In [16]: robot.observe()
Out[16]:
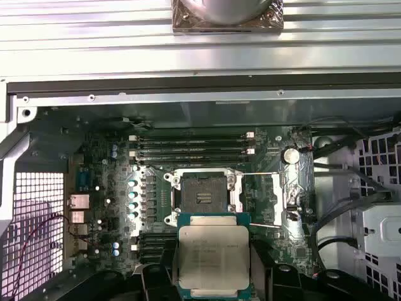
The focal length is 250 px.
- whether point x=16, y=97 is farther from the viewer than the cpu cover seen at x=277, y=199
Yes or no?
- No.
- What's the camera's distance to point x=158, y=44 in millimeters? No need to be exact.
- The range from the camera to point x=158, y=44 is 357 mm.
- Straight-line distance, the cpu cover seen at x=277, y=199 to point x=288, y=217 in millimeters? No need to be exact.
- Point x=288, y=217 lies at a distance from the cpu cover seen at x=277, y=199 of about 28 mm.
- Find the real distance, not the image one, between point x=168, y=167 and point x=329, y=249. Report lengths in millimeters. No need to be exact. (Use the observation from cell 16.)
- The distance from point x=168, y=167 to point x=329, y=249 is 237 mm.
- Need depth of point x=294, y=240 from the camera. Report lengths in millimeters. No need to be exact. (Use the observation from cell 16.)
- From where the picture was taken, point x=294, y=240 is about 318 mm away.
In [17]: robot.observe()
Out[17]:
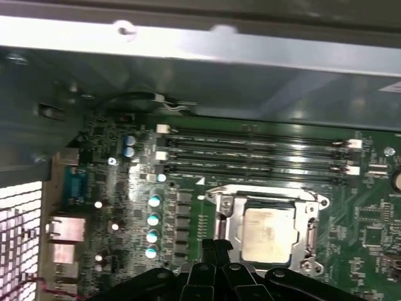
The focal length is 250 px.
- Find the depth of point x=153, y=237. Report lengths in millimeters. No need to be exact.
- The estimated depth of point x=153, y=237 from the camera is 197 mm.
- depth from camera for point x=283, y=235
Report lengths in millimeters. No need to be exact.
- Point x=283, y=235 appears at a camera distance of 199 mm.
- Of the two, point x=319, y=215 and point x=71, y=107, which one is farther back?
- Between point x=319, y=215 and point x=71, y=107, the more distant from the lens is point x=319, y=215.
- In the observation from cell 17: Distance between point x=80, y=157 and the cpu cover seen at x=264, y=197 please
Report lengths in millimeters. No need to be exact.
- Measured in 3D, the distance from point x=80, y=157 to the cpu cover seen at x=264, y=197 is 153 mm.
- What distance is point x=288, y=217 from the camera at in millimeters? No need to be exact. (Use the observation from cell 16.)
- Relative to the camera, point x=288, y=217 sits at a depth of 320 mm.
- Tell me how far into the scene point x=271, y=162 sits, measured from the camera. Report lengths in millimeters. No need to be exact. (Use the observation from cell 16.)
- The range from the camera to point x=271, y=162 is 327 mm.
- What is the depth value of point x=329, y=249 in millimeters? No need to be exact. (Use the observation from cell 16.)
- The photo places point x=329, y=249 at a depth of 329 mm.
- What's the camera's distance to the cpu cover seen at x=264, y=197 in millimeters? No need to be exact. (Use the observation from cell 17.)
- The scene depth at the cpu cover seen at x=264, y=197 is 203 mm.
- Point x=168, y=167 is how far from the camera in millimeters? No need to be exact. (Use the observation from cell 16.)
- The z-distance from the camera to point x=168, y=167 is 328 mm.
